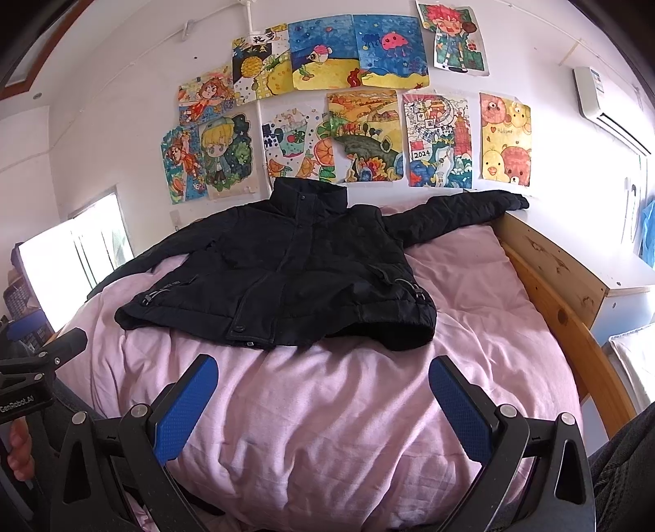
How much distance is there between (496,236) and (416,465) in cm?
62.5

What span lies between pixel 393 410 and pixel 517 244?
526 mm

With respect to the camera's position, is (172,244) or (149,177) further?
(149,177)

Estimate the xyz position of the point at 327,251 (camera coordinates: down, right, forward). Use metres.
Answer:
(-0.077, 0.009, 0.572)

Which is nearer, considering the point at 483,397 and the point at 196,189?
the point at 483,397

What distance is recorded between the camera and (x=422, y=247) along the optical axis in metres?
0.571

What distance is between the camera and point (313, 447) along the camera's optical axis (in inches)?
6.98

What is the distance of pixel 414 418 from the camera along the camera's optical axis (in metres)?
0.176

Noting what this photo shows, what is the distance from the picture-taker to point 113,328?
31.1cm

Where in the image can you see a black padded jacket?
(295, 278)

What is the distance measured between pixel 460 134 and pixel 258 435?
102.5 cm

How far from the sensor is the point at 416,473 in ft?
0.470

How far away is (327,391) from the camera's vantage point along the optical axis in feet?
0.705

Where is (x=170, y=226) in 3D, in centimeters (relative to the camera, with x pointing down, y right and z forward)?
(-29.6, -77.7, 108.7)

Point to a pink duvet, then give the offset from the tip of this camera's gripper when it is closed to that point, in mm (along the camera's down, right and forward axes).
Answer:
(328,409), offset (71, 3, 71)

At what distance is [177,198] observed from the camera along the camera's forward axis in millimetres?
1002

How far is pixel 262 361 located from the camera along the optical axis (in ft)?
0.851

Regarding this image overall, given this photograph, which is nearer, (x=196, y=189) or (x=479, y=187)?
(x=479, y=187)

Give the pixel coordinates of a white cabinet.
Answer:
[631, 282]

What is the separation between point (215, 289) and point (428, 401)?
277 mm
